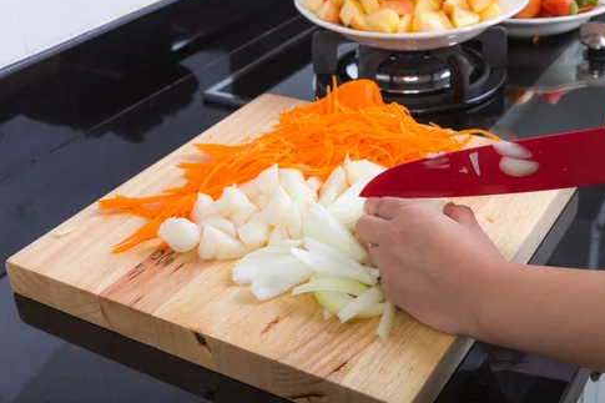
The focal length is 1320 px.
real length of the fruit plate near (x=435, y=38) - 20 centimetres
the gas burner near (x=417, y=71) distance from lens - 131 centimetres
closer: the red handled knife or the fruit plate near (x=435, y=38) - the red handled knife
